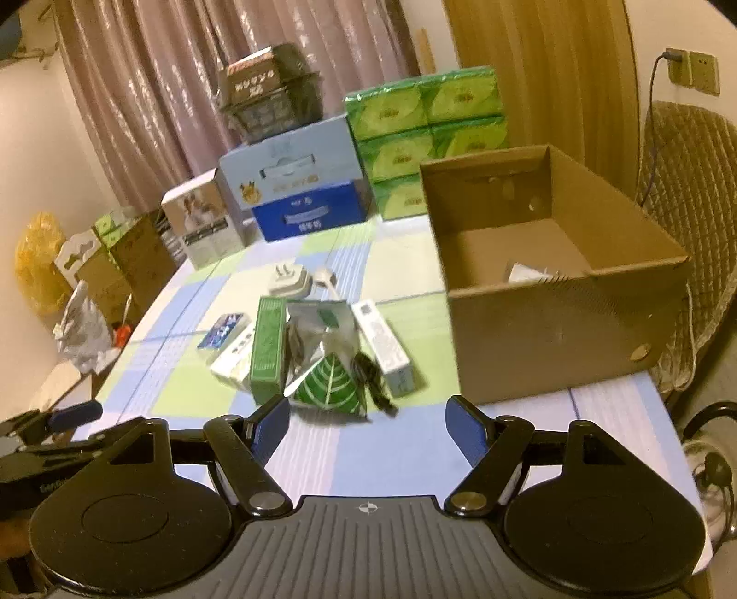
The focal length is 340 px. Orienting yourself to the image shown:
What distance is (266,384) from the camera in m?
0.322

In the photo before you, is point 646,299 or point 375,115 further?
point 375,115

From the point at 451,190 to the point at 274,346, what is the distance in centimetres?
34.6

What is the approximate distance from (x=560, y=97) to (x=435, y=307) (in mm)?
661

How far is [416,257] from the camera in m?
0.518

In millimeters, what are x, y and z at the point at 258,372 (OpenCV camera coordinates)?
(-107, 53, 324)

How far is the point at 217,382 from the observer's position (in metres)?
0.423

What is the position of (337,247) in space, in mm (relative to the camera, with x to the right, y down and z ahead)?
(-54, -127, 607)

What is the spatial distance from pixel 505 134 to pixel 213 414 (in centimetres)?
60.7

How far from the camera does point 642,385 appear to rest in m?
0.247

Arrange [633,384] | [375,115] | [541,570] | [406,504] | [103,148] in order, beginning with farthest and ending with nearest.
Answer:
1. [103,148]
2. [375,115]
3. [633,384]
4. [406,504]
5. [541,570]

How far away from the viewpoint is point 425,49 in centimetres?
83.0

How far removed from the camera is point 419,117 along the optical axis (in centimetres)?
50.0

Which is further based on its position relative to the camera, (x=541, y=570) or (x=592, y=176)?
(x=592, y=176)

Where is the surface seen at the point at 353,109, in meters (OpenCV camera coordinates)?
(-0.024, -0.353, 0.506)

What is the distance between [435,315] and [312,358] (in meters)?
0.159

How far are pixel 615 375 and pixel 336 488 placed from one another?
276mm

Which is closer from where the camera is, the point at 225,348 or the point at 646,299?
the point at 646,299

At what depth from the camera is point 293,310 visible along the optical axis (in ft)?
1.382

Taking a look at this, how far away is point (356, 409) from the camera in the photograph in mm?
322

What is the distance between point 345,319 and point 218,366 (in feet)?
0.567

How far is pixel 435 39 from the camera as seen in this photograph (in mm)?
714

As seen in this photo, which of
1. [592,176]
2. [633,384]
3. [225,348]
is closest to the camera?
[633,384]
